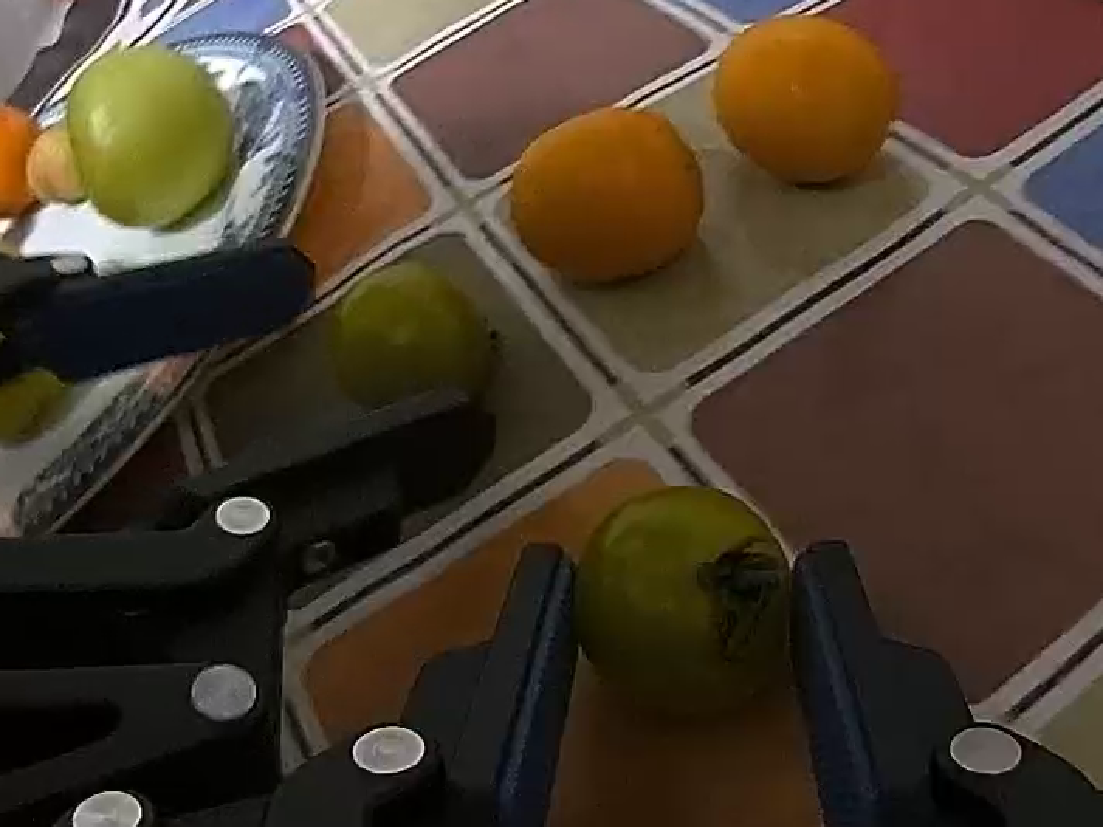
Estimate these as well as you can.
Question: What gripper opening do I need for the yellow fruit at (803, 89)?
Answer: About 3.5 cm.

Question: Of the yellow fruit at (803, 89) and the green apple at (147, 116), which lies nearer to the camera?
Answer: The yellow fruit.

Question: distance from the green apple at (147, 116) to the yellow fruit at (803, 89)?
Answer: About 15.9 cm.

